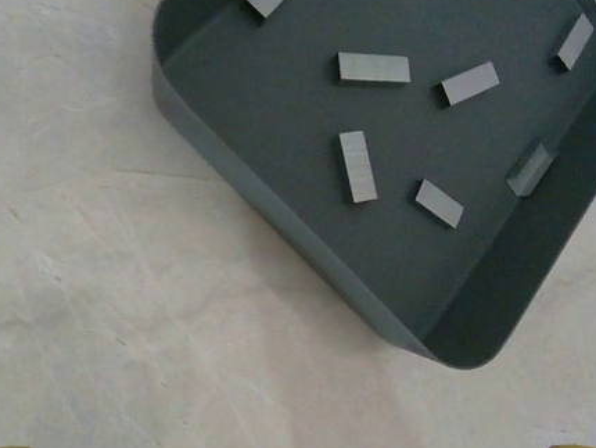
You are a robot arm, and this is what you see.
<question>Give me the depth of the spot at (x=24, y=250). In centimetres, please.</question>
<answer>I'd estimate 19.3 centimetres.</answer>
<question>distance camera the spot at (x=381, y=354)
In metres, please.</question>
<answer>0.246 metres.</answer>
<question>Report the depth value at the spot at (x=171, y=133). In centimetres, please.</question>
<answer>22.2 centimetres.</answer>
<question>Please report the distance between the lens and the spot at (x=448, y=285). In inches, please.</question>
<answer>The camera is 10.4 inches from the spot at (x=448, y=285).</answer>
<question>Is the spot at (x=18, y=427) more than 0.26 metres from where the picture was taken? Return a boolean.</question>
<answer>False</answer>
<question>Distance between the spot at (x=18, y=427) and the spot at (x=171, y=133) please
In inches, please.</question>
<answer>It comes to 4.9 inches.</answer>
